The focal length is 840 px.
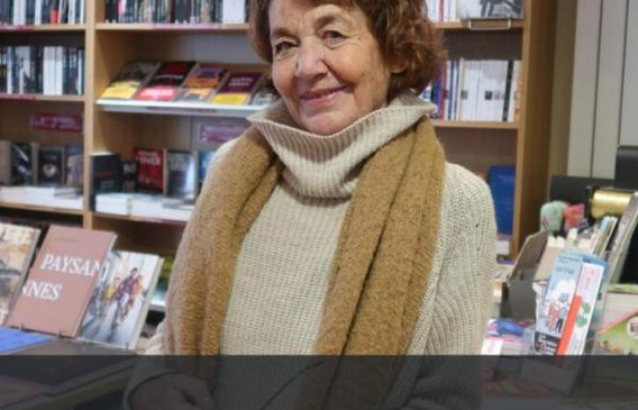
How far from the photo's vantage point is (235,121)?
4.11m

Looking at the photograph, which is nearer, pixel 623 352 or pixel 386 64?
pixel 386 64

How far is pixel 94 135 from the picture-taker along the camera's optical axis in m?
4.04

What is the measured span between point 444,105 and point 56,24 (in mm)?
1980

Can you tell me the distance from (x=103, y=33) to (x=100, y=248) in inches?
78.5

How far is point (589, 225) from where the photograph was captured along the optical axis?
2075 mm

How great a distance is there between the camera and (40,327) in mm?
2292

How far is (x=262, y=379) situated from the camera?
125cm

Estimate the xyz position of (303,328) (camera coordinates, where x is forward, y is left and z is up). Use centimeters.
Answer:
(125, 2, -18)

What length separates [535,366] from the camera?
5.38ft

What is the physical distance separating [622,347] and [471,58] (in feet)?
7.06

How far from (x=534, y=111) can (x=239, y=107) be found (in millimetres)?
1271

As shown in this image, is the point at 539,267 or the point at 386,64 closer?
the point at 386,64

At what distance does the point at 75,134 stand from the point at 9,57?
1.72 feet

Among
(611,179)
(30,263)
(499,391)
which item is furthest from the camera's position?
(611,179)

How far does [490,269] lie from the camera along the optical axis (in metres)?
1.23

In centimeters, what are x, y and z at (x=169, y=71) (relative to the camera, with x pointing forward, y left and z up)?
(407, 73, 65)

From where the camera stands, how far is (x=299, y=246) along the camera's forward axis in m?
1.29

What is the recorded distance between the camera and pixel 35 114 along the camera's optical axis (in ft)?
15.2

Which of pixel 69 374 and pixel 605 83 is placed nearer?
pixel 69 374

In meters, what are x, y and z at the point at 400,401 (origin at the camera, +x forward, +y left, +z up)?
(1.19, -0.11, -0.28)

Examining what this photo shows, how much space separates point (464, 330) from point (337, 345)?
0.18m

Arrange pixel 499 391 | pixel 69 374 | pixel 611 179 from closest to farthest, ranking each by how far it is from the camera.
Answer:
1. pixel 499 391
2. pixel 69 374
3. pixel 611 179
